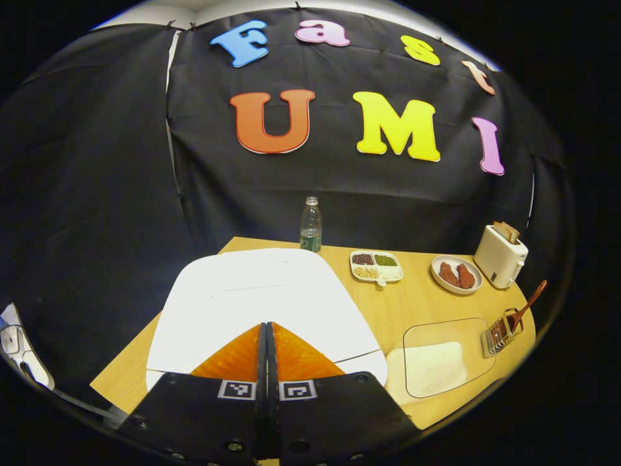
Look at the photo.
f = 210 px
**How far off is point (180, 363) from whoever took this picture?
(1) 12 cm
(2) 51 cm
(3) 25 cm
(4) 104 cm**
(1) 12 cm

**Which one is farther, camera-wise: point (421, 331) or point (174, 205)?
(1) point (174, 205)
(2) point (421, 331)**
(1) point (174, 205)

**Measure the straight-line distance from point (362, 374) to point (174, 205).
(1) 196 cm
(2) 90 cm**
(2) 90 cm

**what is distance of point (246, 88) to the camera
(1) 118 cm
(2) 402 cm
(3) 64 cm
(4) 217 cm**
(3) 64 cm

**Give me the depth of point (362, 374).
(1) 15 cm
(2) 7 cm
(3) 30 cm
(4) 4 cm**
(2) 7 cm

